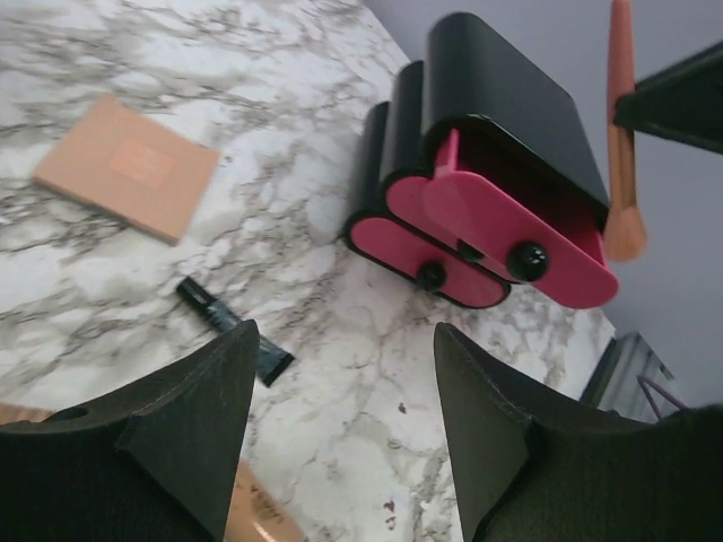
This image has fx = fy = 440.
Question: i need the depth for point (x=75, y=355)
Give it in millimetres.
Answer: 265 mm.

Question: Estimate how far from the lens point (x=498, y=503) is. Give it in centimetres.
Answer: 7.7 cm.

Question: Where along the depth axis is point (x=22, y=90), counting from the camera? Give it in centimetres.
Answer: 33.0 cm.

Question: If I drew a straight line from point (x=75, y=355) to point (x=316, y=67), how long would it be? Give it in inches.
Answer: 18.3 in.

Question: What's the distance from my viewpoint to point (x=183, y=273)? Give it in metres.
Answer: 0.331 m.

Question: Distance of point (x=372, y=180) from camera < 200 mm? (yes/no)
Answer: No.

